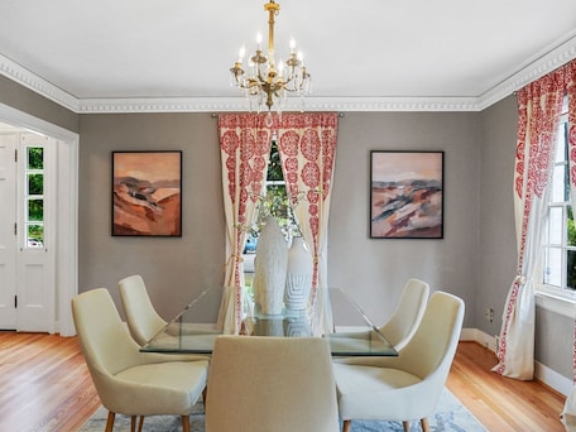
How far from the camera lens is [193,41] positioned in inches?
126

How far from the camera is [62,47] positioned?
3287 mm

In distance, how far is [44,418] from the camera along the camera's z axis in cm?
271

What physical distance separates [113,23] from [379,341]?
2.61 metres

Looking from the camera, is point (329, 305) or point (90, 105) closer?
point (329, 305)

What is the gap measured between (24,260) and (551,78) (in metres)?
5.41

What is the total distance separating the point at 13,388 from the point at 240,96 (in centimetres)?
332

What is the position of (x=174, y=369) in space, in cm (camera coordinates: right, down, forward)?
(-61, 83, 230)

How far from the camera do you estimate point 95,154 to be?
185 inches

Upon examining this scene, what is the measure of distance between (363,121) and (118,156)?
2.66m

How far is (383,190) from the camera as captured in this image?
183 inches

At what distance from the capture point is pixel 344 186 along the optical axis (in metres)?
4.67

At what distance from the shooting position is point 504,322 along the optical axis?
3774mm

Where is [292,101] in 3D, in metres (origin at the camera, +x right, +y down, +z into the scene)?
(0.04, -1.19, 4.57)

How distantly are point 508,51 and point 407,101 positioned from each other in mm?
1268

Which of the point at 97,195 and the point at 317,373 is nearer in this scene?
the point at 317,373

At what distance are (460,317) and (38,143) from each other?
477 cm

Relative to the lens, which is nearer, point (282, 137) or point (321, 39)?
point (321, 39)

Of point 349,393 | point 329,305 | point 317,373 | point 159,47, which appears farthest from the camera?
point 159,47

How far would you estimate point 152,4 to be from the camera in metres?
2.65

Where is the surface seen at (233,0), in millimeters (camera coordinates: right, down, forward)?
(-331, -1283, 2626)

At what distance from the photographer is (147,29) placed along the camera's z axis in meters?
3.00

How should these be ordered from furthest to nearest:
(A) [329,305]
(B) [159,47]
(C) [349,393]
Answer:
(B) [159,47] > (A) [329,305] > (C) [349,393]
